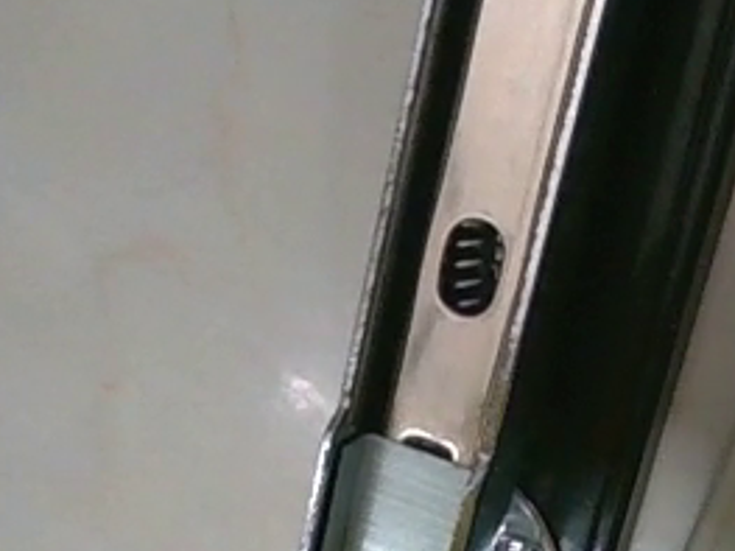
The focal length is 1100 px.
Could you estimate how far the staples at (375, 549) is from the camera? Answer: ~10.5cm
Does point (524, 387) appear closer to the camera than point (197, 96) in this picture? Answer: yes
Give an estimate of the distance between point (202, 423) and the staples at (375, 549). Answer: ~5.3cm
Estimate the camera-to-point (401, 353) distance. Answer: ~10.4cm
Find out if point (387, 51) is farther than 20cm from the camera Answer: no
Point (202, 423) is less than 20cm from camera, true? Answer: yes
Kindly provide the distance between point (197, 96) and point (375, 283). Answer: ~5.2cm
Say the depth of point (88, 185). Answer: ~15.5cm
